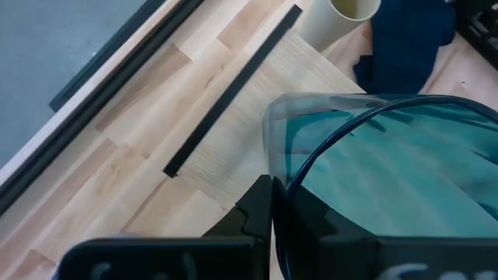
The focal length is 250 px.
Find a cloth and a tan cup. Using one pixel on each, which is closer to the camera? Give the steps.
Cloth: pixel (412, 22), depth ~ 45.7 cm
Tan cup: pixel (334, 16), depth ~ 33.0 cm
Depths: 33.0 < 45.7
Answer: tan cup
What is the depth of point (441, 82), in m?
0.486
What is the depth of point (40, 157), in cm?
36.6
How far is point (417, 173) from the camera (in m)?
0.130
